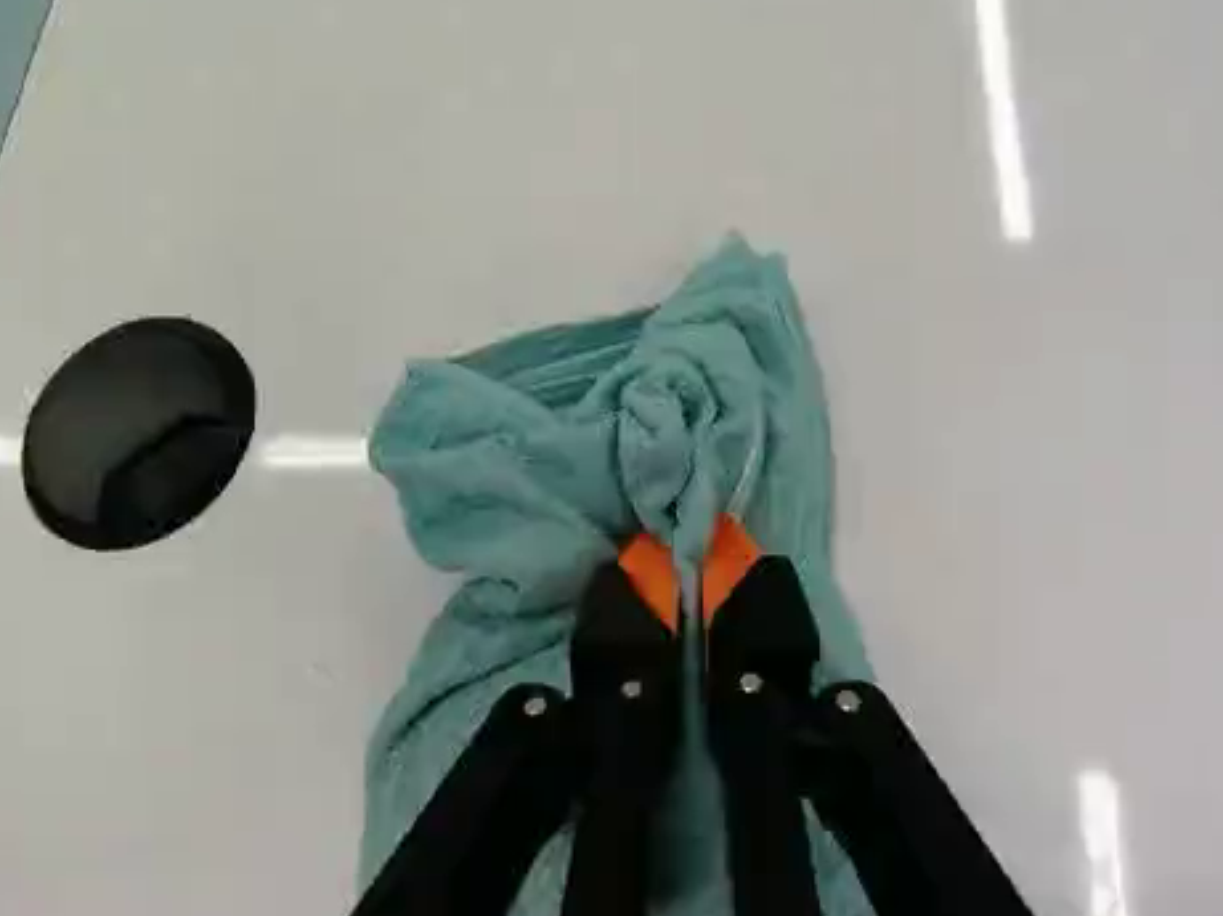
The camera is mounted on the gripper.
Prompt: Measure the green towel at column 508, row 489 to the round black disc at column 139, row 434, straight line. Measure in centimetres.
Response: ~17cm.

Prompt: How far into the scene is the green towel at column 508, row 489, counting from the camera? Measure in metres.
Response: ~0.17m.

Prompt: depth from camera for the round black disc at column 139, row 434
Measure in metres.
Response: ~0.23m.

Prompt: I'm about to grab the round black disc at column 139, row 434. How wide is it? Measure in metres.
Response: ~0.09m.

